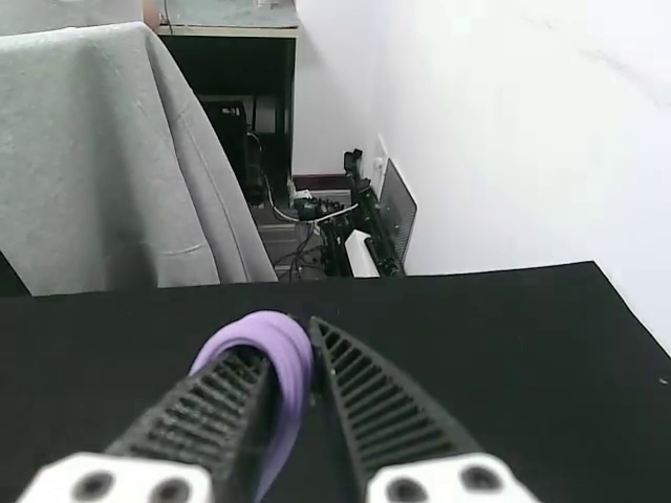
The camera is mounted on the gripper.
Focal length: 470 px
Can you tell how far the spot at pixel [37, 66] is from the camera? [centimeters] 56.8 centimeters
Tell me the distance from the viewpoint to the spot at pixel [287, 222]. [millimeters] 1789 millimeters
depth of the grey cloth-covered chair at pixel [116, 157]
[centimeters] 68.1 centimeters
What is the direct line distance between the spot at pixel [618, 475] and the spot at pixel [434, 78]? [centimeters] 96.6 centimeters
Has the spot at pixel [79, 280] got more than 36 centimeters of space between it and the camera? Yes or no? Yes
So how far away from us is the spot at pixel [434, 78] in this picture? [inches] 45.7 inches
